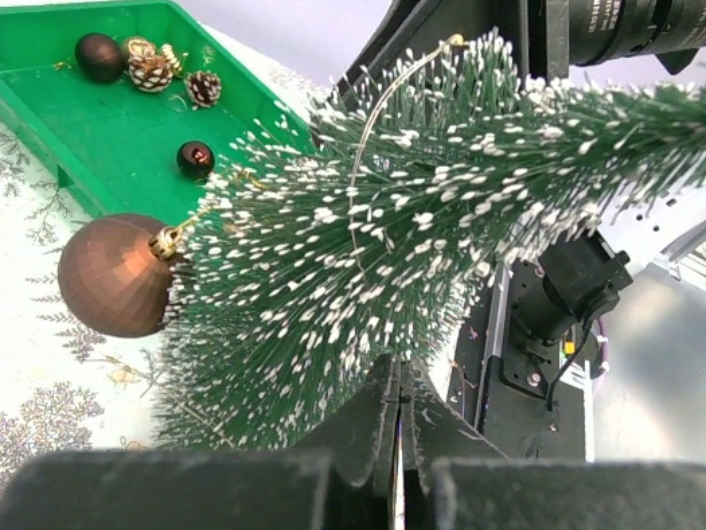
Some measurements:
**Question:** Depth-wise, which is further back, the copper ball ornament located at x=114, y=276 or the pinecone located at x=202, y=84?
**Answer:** the pinecone

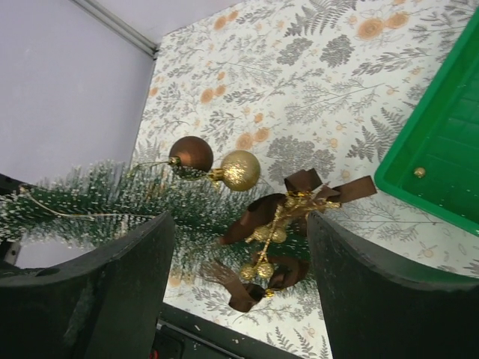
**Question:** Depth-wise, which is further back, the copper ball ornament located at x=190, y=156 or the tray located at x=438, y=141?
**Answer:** the tray

